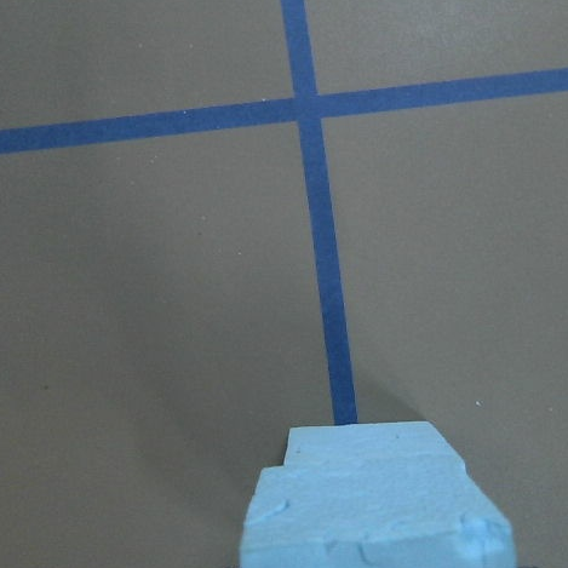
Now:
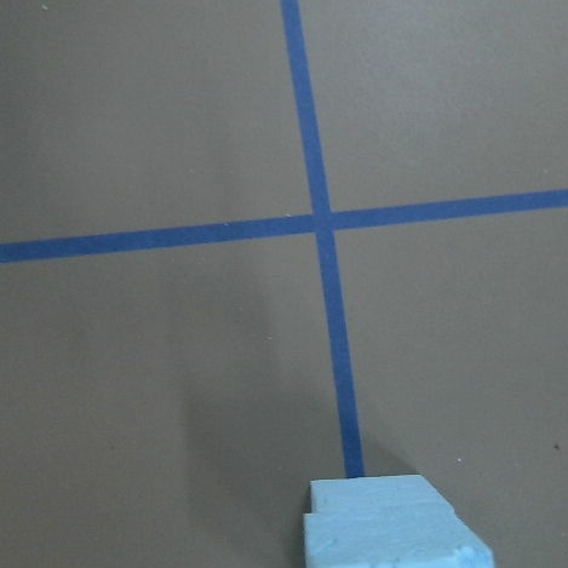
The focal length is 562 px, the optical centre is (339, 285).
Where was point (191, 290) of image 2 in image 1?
[143, 194]
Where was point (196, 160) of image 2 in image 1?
[146, 30]
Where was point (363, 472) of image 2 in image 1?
[356, 418]
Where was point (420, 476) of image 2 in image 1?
[428, 423]
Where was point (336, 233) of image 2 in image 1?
[324, 121]
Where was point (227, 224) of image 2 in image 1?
[185, 111]
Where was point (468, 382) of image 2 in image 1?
[490, 308]
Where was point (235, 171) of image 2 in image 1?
[194, 43]
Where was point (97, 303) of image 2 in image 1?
[28, 211]
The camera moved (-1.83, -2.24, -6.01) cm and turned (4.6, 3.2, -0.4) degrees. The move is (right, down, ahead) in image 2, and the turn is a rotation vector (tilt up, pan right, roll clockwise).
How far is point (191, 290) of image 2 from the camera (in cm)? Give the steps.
In image 1: (143, 194)
Lens distortion: small
Corrected for the turn = (143, 194) rotated by (-4.6, -3.2, 0.4) degrees = (110, 237)
Disparity in x = 110 - 191 = -81 px
Pixels from centre = 110 - 339 = -229 px
Depth = (focal length · move right - pixels from centre · move ahead) / disparity = (562 · (-1.83) - (-229) · (-6.01)) / (-81) = (-1028.46 - 1376.29) / (-81) = -2404.75 / (-81) = 29.7 cm
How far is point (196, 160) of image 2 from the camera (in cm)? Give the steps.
In image 1: (146, 30)
Lens distortion: small
Corrected for the turn = (146, 30) rotated by (-4.6, -3.2, 0.4) degrees = (119, 77)
Disparity in y = 77 - 160 = -83 px
Pixels from centre = 77 - 285 = -208 px
Depth = (focal length · move down - pixels from centre · move ahead) / disparity = (562 · (-2.24) - (-208) · (-6.01)) / (-83) = (-1258.88 - 1250.08) / (-83) = -2508.96 / (-83) = 30.2 cm
